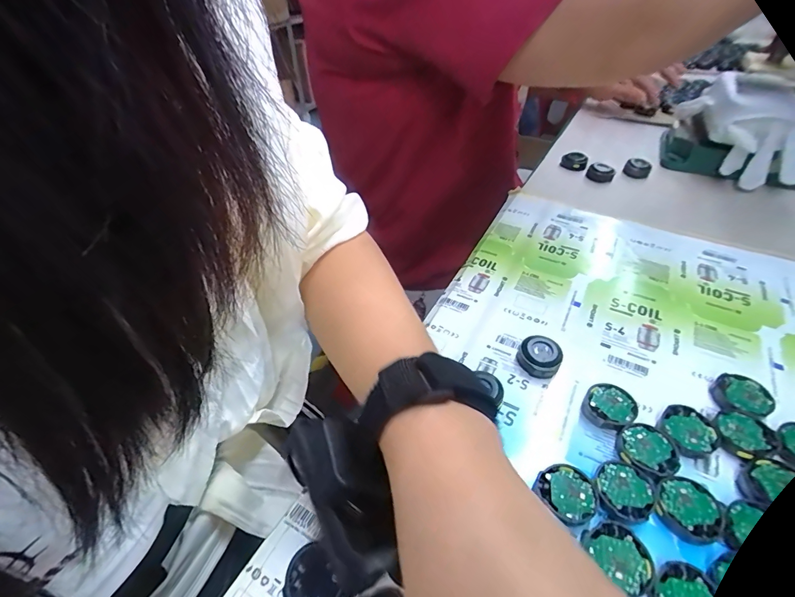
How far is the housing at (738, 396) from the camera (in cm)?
25.3
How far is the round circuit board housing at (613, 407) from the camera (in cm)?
25.1
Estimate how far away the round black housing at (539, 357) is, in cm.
28.0
